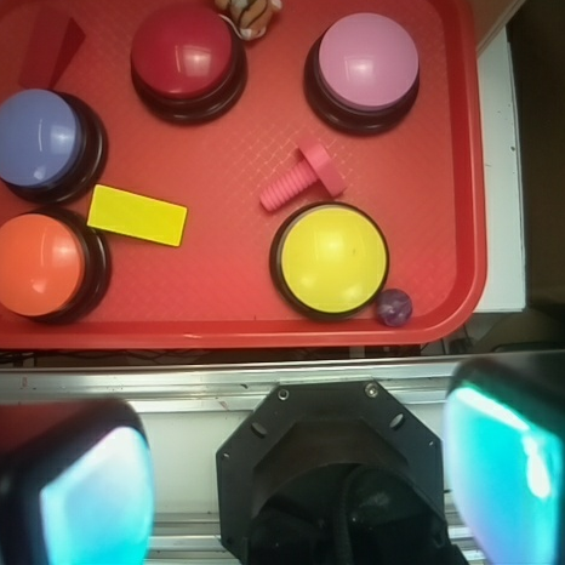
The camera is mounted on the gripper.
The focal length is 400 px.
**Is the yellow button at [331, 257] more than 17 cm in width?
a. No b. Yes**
a. No

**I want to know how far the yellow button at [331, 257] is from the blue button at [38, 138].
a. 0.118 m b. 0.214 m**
b. 0.214 m

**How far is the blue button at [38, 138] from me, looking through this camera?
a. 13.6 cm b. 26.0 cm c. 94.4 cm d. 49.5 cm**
b. 26.0 cm

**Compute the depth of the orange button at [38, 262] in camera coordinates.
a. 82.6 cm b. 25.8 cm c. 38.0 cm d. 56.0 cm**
b. 25.8 cm

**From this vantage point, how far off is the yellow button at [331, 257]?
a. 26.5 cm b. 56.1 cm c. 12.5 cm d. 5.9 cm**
a. 26.5 cm

